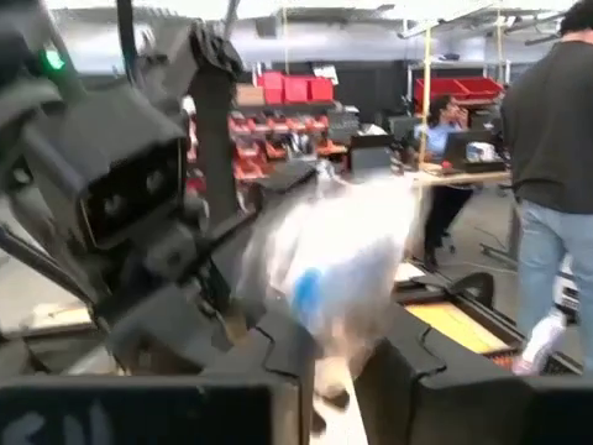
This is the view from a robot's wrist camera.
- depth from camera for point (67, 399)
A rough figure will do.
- 34 mm
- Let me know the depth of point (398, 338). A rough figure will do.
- 70 mm
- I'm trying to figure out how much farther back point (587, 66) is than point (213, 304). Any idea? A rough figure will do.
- 1113 mm
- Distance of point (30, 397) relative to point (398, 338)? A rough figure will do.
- 55 mm
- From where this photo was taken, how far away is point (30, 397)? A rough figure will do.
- 34 mm
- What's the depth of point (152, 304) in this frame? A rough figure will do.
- 149 mm
